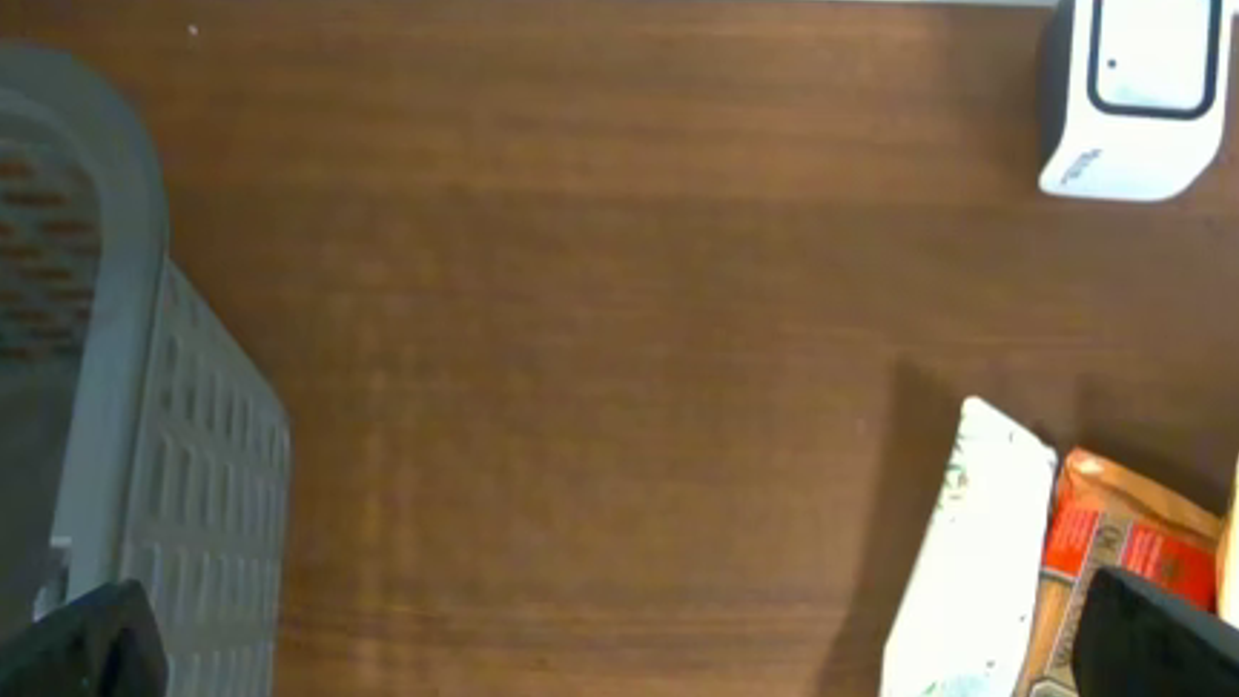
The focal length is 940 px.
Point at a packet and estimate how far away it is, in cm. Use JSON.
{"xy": [956, 641], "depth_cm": 46.9}
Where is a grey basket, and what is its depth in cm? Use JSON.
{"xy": [1, 437], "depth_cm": 52.3}
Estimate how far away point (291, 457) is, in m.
0.537
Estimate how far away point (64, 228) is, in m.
0.370
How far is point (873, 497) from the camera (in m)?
0.528
